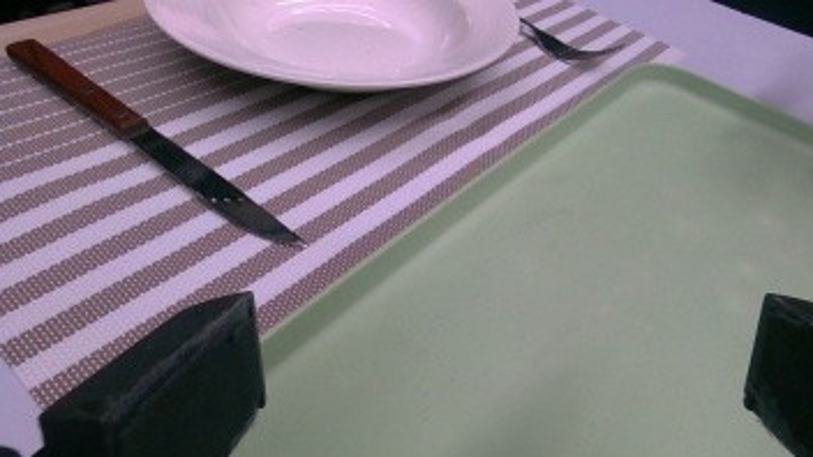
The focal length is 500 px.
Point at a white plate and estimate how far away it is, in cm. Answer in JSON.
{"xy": [338, 45], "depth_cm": 31.1}
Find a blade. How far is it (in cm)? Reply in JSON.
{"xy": [222, 197], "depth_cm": 22.1}
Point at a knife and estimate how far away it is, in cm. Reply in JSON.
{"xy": [47, 65], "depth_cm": 25.2}
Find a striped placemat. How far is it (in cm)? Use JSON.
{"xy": [100, 248], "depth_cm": 19.6}
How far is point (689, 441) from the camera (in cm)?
17.4
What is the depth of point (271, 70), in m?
0.23
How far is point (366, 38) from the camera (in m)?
0.32
